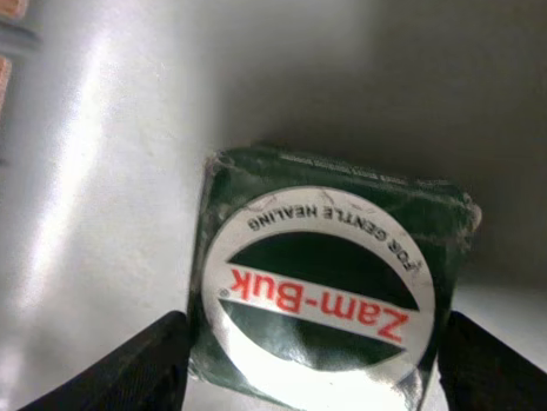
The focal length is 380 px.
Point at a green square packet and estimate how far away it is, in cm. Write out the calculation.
Position in the image: (332, 246)
Edges: (194, 260), (449, 310)
Size in pixels = √((449 - 194)² + (310 - 260)²) = 260 px
Physical size ≈ 6.0 cm
Distance = focal length × physical size / size in pixels = 380 × 6.0 / 260 = 8.8 cm
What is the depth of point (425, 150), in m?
0.104
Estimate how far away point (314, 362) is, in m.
0.089
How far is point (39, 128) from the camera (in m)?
0.109
